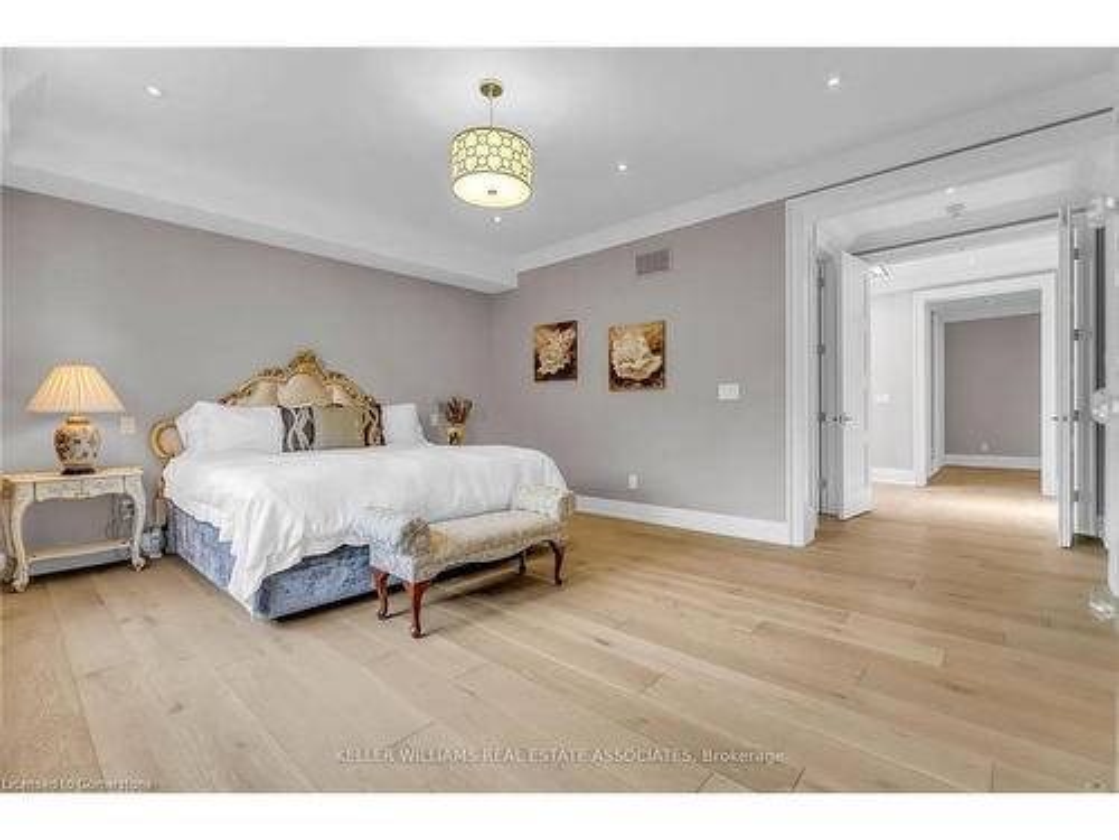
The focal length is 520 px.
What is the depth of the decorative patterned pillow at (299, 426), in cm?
400.0
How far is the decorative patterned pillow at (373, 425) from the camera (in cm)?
459.8
